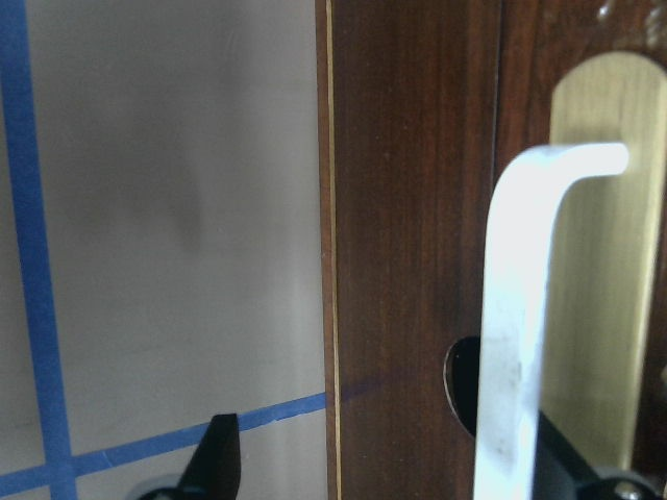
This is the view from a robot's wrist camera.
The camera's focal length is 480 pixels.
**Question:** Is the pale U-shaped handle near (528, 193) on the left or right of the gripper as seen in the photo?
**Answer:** Right, judging by the image.

